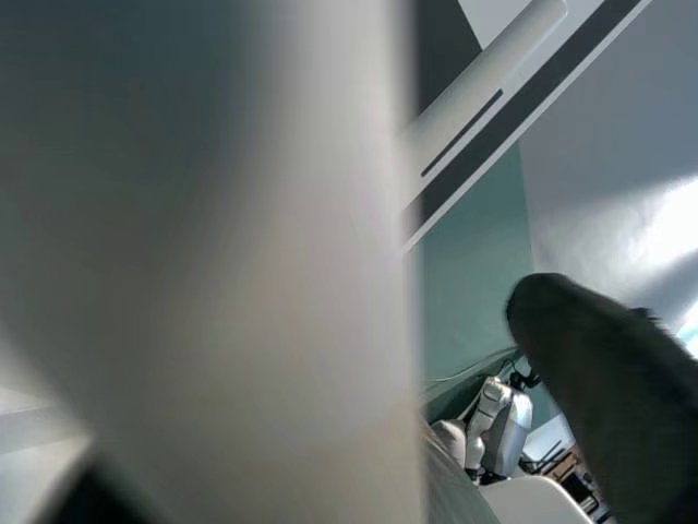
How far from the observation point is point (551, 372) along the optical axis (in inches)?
3.32

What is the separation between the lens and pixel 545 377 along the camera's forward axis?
3.40 inches

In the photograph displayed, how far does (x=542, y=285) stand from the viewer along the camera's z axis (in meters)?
0.09

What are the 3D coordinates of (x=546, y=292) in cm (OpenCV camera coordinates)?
(4.0, 0.7, 9.1)

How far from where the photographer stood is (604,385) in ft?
0.23

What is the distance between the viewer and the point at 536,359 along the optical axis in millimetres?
90

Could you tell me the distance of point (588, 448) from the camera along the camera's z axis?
73mm

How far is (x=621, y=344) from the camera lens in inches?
2.76

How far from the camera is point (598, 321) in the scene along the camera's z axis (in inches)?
3.01

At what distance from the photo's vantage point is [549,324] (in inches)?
3.35
